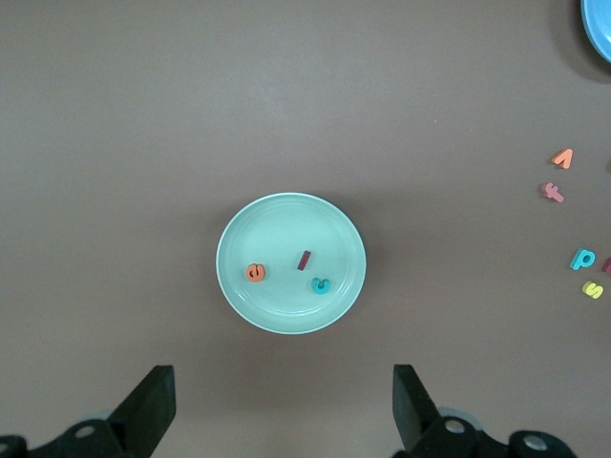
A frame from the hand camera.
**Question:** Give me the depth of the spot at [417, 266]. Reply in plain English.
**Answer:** About 20.5 inches.

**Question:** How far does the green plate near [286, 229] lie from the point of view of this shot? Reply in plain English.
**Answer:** Maybe 19.6 inches.

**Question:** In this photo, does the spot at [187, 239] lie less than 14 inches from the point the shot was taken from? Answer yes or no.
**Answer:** no

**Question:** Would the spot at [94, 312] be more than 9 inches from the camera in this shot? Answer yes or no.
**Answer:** yes

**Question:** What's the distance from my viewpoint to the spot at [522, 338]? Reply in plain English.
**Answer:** I'd estimate 21.8 inches.

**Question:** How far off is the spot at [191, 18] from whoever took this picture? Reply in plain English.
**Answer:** About 17.2 inches from the camera.

